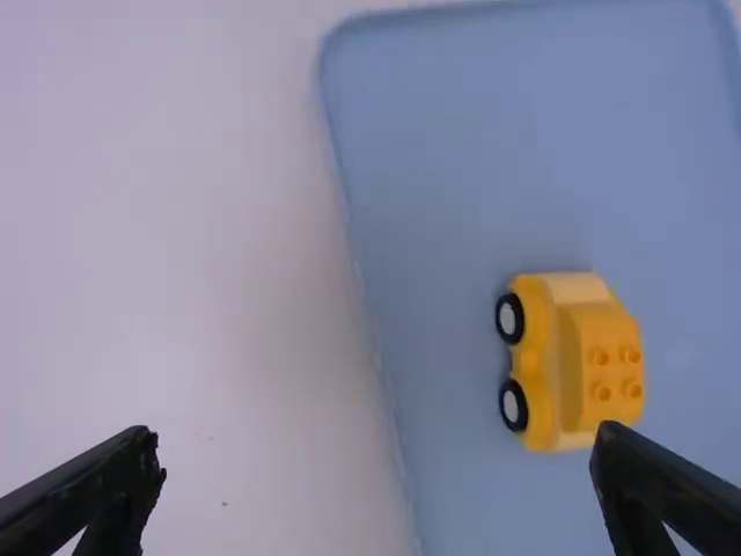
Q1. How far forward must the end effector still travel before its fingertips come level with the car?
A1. Approx. 0.107 m.

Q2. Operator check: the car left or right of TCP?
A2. Right.

